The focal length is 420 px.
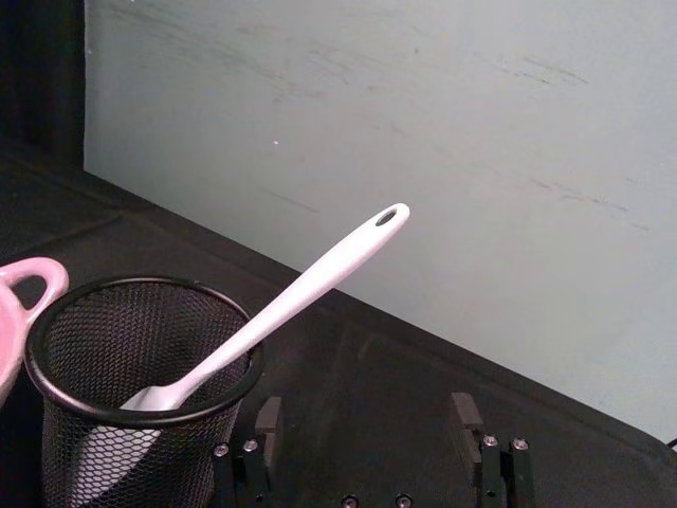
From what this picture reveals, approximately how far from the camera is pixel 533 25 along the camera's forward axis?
0.563m

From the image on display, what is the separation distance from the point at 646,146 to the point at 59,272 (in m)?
0.695

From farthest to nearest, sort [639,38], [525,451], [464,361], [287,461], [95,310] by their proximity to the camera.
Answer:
[639,38] > [464,361] > [287,461] > [95,310] > [525,451]

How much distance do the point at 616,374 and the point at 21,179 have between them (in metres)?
0.897

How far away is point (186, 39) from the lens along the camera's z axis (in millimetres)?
723

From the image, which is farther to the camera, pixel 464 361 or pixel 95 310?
pixel 464 361

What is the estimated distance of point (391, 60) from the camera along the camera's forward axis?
2.077 feet

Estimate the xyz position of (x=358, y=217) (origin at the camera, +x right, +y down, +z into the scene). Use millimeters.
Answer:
(36, -66, 740)

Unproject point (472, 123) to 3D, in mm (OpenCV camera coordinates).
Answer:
(204, -200, 630)

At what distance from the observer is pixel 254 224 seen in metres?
0.812

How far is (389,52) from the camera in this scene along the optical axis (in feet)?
2.066

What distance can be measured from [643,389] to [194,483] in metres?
0.791

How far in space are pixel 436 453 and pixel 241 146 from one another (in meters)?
0.626

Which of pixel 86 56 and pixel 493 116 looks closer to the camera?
pixel 493 116

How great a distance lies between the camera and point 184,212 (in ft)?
2.799

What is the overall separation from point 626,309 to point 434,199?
352 mm

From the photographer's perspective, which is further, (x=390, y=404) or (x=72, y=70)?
(x=72, y=70)

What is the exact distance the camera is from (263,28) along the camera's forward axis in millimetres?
674

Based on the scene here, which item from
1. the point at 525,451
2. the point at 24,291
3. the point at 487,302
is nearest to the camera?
the point at 525,451

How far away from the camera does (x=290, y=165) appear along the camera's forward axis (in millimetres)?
745

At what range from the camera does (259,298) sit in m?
0.386

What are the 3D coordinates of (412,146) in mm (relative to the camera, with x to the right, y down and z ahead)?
(119, -174, 669)

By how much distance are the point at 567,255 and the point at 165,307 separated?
0.636 m
